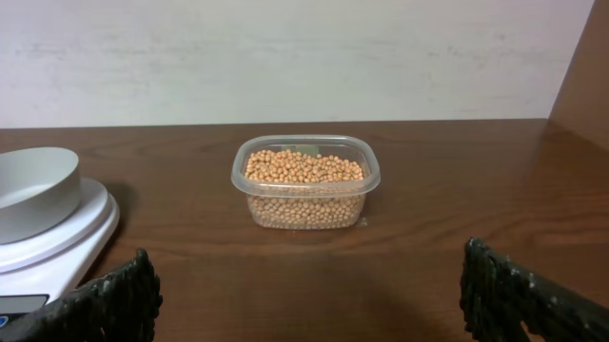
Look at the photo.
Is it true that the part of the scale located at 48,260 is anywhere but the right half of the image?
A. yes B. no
A
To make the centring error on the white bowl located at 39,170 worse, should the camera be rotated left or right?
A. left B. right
B
